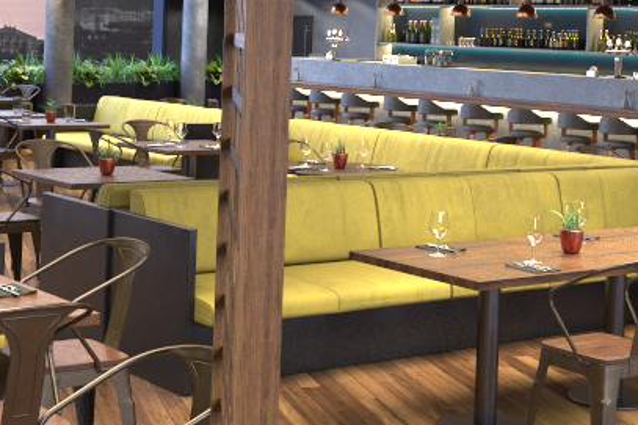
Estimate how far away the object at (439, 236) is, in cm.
634.0
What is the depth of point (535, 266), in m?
6.069
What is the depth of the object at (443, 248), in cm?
651.2
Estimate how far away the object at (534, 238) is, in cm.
624.9
